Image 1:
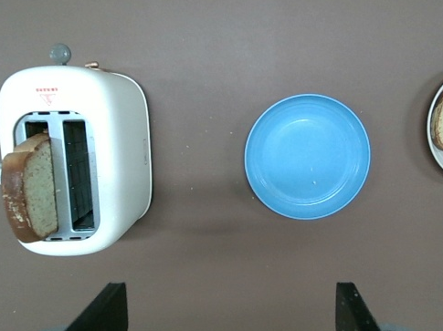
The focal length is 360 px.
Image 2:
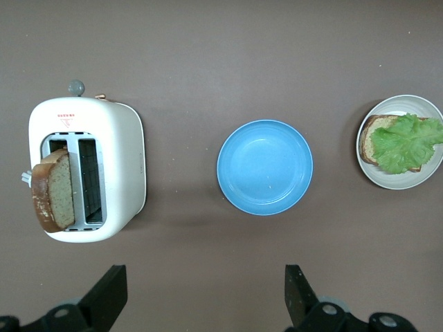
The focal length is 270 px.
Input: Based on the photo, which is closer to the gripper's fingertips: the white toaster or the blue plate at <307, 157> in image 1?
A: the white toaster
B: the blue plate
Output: A
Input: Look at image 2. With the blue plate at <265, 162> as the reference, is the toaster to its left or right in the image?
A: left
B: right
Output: A
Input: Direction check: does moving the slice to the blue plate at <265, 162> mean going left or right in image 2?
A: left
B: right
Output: B
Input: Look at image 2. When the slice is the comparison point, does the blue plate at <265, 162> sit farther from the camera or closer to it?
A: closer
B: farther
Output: B
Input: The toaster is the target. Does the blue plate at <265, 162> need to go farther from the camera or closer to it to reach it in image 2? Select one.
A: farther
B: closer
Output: B
